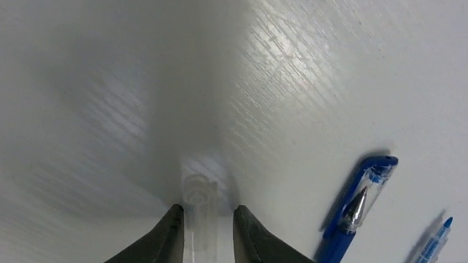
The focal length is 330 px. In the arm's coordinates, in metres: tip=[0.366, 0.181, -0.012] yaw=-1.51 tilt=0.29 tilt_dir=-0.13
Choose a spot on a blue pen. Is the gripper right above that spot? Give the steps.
Blue pen: pixel (371, 175)
Where the gripper would land: (207, 208)
Gap right in the image: about 0.071 m
Gap up in the image: about 0.018 m
Image right, in the arm's axes = (cos(yaw), sin(yaw)) = (cos(-1.51), sin(-1.51)) = (0.061, -0.998)
Image up, in the arm's axes = (-sin(yaw), cos(yaw)) = (0.998, 0.061)
Move = gap right * image right + gap up * image up = 0.071 * (0.061, -0.998) + 0.018 * (0.998, 0.061) = (0.022, -0.070) m
Goal = tip + move = (0.366, 0.181) + (0.022, -0.070) = (0.388, 0.111) m
Length of the move = sqrt(0.022^2 + (-0.070)^2) = 0.073 m
Lined up (within 0.02 m)? 0.073 >= 0.02, so no
